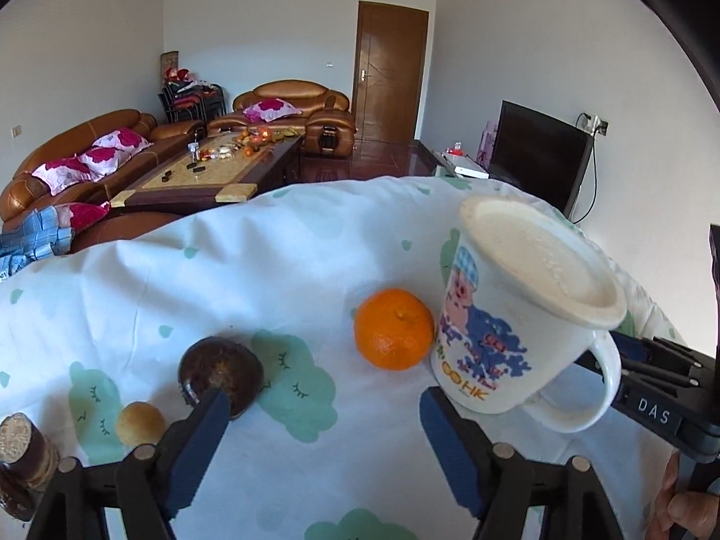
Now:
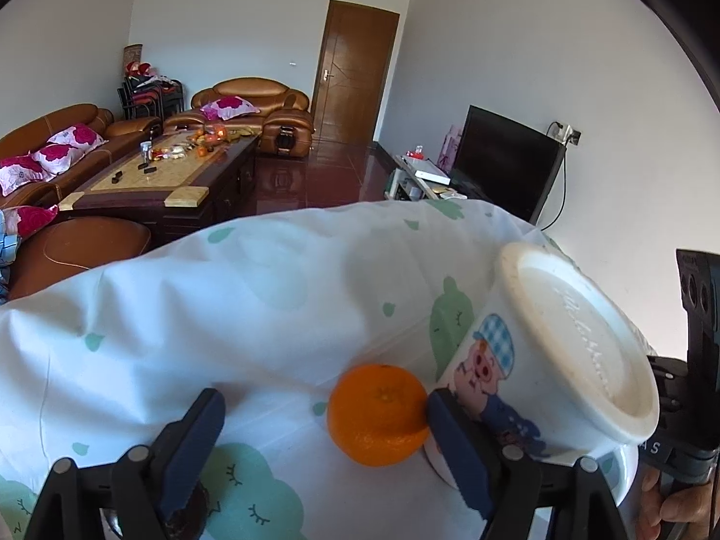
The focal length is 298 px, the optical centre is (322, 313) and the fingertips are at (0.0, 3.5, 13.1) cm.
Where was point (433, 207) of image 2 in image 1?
[444, 181]
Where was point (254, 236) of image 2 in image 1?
[305, 194]
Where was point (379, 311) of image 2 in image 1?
[399, 245]
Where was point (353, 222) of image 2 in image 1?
[377, 187]
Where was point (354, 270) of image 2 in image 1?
[379, 217]
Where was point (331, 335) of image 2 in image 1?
[362, 259]
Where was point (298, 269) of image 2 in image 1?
[336, 213]
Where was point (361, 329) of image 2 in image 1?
[385, 257]
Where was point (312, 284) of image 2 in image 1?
[346, 224]
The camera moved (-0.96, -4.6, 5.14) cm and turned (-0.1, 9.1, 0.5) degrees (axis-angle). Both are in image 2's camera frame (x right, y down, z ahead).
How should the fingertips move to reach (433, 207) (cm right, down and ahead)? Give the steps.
Same point in image 1: (444, 181)
Lens distortion: too large to triangulate
Estimated depth ≈ 20.3 cm
Right of the camera ≈ 8.3 cm
Down from the camera ≈ -7.9 cm
From the fingertips = (right, down, depth) − fingertips = (8.3, -7.9, 20.3) − (0.0, 3.5, 13.1) = (8.3, -11.4, 7.2) cm
Would closing now pinch that exact spot? no
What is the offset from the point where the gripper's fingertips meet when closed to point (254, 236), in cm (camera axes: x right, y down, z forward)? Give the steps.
Same point in image 1: (305, 194)
Lens distortion: too large to triangulate
Estimated depth ≈ 13.9 cm
Right of the camera ≈ -3.3 cm
Down from the camera ≈ -3.7 cm
From the fingertips = (right, down, depth) − fingertips = (-3.3, -3.7, 13.9) − (0.0, 3.5, 13.1) = (-3.3, -7.2, 0.8) cm
Would closing now pinch that exact spot? no
